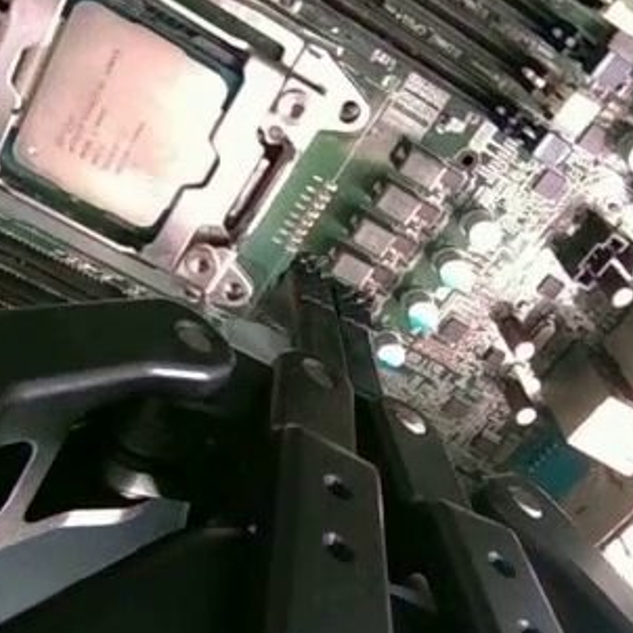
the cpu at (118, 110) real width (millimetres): 43
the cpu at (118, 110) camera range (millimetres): 192
